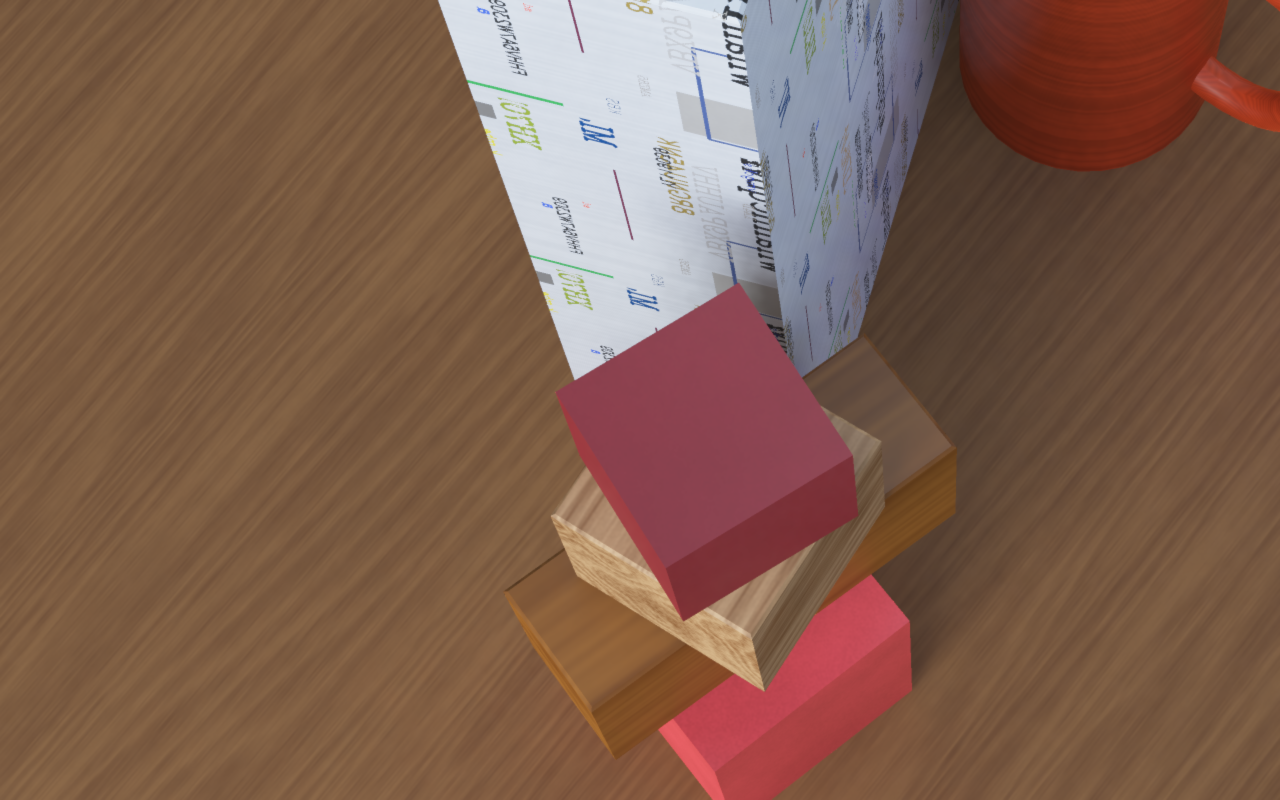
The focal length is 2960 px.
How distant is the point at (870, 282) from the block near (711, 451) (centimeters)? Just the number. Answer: 22.7
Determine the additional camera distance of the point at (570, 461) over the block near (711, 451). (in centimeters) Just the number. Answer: 22.0
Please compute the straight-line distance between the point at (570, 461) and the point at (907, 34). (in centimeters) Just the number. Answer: 14.2
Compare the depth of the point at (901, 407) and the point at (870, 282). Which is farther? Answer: point at (870, 282)
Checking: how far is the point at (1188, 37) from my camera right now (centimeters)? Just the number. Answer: 70.4
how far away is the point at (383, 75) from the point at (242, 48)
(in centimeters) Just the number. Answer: 4.0
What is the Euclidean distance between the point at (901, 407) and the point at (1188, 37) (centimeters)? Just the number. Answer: 14.2
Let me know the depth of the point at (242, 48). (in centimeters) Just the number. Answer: 79.9
